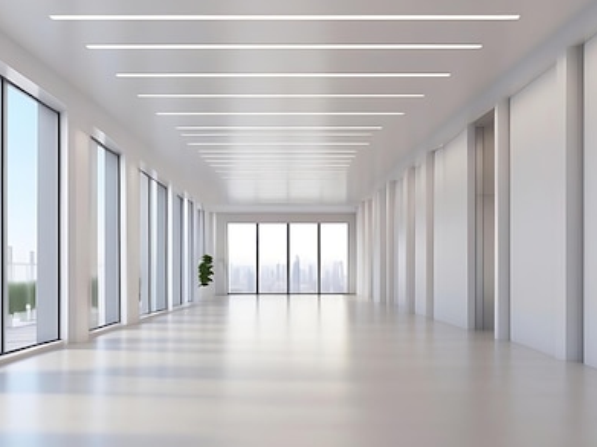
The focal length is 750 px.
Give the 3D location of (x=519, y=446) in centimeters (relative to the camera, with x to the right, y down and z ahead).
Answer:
(182, 183, 616)

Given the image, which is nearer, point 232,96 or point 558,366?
point 558,366

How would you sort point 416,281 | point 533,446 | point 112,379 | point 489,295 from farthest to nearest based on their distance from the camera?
point 416,281
point 489,295
point 112,379
point 533,446

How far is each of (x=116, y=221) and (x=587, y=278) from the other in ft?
42.6

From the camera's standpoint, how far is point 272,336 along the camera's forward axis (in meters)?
17.0

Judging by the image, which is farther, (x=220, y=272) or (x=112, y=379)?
(x=220, y=272)

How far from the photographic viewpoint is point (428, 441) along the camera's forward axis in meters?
6.35

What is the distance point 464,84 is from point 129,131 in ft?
30.0

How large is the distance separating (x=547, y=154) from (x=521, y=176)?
1471 mm

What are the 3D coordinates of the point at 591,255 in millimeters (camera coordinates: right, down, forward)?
(4496, 497, 11641)

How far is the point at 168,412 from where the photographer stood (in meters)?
7.65

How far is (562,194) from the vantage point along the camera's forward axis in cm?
1219

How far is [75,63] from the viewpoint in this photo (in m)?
13.4

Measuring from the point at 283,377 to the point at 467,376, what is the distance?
2.55 meters

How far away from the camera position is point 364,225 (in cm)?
4111

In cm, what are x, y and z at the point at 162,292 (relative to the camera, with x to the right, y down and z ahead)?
(-532, 269, 2917)

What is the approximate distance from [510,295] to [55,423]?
35.7 ft

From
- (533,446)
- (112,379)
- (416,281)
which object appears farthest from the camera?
(416,281)

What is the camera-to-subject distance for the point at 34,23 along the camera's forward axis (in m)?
11.3

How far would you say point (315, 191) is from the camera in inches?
1406

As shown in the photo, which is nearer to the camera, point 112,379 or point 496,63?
point 112,379

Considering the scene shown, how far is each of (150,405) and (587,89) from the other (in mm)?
8252

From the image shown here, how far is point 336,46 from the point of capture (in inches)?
488
